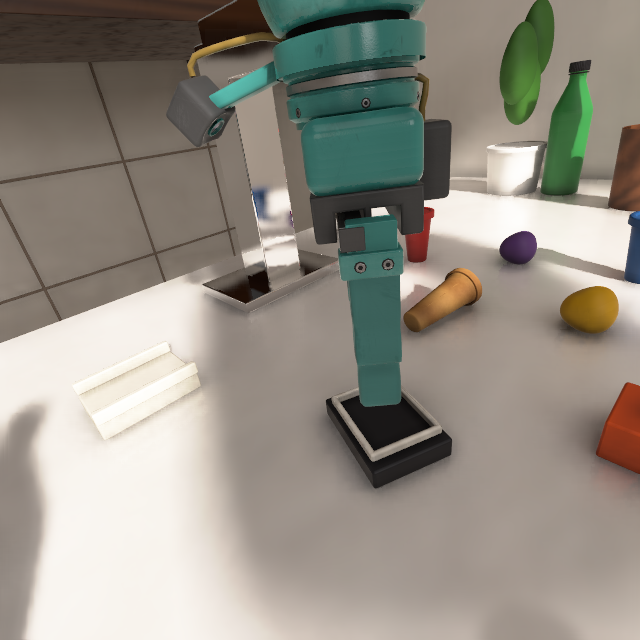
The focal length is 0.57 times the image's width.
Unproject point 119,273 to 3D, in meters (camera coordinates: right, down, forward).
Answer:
(-0.779, -0.181, 1.469)

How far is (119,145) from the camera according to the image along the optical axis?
4.430ft

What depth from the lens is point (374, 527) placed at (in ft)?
0.723

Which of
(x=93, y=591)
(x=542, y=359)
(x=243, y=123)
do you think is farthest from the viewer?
(x=243, y=123)

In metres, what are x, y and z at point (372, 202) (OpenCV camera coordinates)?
(0.021, -0.048, 0.154)

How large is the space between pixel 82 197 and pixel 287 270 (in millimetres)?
1151

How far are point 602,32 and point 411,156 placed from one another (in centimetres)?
99.4

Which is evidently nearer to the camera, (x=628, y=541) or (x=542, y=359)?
(x=628, y=541)

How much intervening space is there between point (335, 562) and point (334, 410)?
4.07 inches

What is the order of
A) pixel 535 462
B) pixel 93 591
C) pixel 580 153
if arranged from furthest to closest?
pixel 580 153 > pixel 535 462 > pixel 93 591

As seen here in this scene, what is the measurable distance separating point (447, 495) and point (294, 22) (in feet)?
0.843

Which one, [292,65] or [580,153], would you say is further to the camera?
[580,153]

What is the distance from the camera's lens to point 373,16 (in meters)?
0.149

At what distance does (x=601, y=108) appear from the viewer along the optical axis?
2.728ft

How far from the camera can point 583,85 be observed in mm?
716

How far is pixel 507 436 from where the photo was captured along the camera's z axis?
26.6 centimetres

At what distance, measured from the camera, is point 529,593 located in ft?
0.598

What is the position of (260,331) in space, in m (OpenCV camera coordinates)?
(-0.070, 0.013, 0.443)

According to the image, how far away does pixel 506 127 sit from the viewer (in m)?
0.979

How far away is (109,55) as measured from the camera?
44.03 inches

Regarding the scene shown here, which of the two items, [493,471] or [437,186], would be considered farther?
[493,471]

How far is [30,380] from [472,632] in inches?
18.02

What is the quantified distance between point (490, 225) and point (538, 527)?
58.6 cm
